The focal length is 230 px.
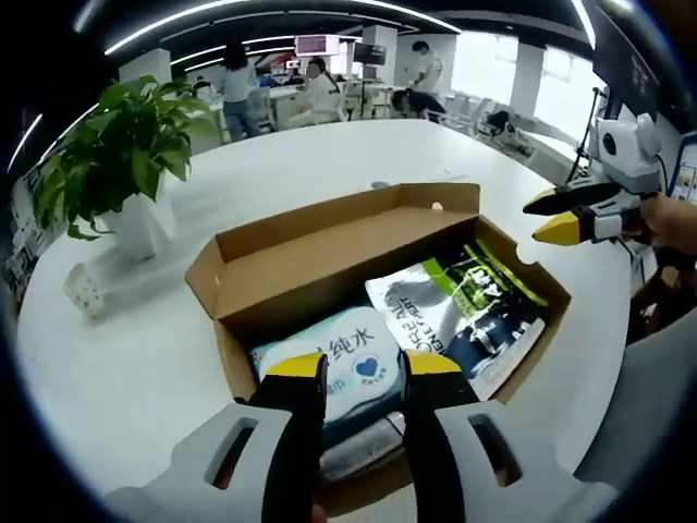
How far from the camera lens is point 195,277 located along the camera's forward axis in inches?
5.69

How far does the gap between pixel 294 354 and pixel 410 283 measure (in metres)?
0.116

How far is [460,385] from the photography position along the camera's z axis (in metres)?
0.074

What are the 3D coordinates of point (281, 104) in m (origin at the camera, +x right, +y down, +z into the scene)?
(-0.955, -1.853, 2.343)

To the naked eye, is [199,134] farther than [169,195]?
No

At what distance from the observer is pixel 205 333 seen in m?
0.216

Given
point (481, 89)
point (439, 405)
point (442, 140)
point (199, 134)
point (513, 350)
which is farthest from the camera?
point (481, 89)

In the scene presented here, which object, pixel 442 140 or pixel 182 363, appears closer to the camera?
pixel 182 363

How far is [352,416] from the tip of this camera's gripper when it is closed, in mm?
62

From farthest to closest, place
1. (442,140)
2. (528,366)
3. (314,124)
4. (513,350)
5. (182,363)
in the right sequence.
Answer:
(314,124) → (442,140) → (182,363) → (513,350) → (528,366)

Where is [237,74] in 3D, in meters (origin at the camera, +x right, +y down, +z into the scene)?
(-1.131, -1.675, 1.466)

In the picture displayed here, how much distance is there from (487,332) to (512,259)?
0.336 feet

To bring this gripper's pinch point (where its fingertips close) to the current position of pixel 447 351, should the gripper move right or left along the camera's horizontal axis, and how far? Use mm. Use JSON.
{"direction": "right", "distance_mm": 70}

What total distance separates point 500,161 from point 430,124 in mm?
443

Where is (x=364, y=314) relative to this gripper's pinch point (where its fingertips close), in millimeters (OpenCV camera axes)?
(8, -1, 57)

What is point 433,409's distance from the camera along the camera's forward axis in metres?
0.063

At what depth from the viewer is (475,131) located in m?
2.007

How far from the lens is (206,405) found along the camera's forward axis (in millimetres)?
157

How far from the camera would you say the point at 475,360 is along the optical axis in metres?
0.149

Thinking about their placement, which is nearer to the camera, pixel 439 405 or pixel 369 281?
pixel 439 405

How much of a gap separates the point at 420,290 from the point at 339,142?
61.7 cm

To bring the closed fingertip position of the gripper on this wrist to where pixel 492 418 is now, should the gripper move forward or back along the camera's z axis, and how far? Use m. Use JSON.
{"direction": "back", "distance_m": 0.075}

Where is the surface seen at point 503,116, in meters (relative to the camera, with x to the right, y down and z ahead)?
(2.819, -2.635, 3.221)

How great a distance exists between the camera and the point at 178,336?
20.6cm

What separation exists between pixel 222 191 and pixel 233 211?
0.111 m

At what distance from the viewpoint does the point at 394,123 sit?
0.912 meters

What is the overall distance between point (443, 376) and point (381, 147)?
67.0 centimetres
